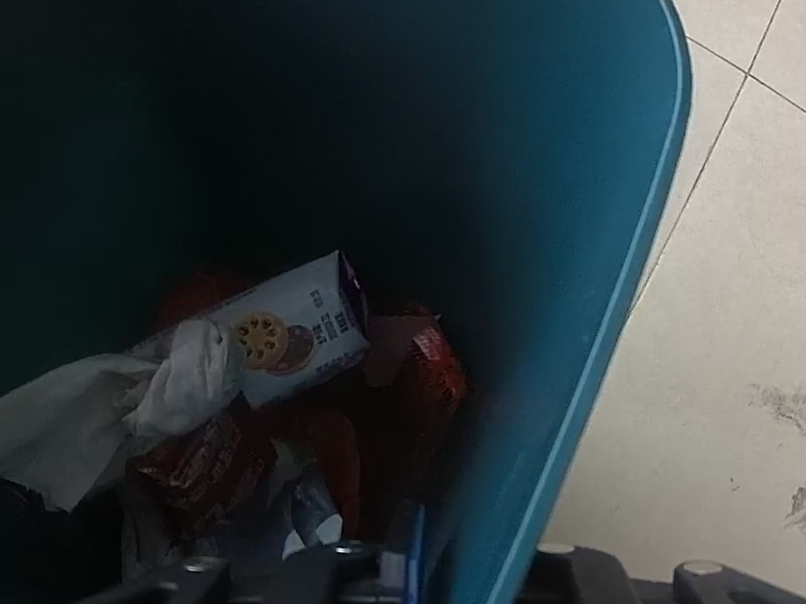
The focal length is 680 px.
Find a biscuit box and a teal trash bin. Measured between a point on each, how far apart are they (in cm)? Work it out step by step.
Biscuit box: pixel (297, 327), depth: about 28.5 cm
Teal trash bin: pixel (130, 47), depth: about 20.1 cm
Gap in the image plane: about 10.8 cm
Depth gap = 28.5 - 20.1 = 8.4 cm
Total distance = sqrt(gap in the image plane^2 + depth gap^2) = sqrt(10.8^2 + 8.4^2) = 13.7 cm
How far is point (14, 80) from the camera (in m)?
0.180
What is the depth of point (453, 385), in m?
0.305
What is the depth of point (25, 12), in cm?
16.3
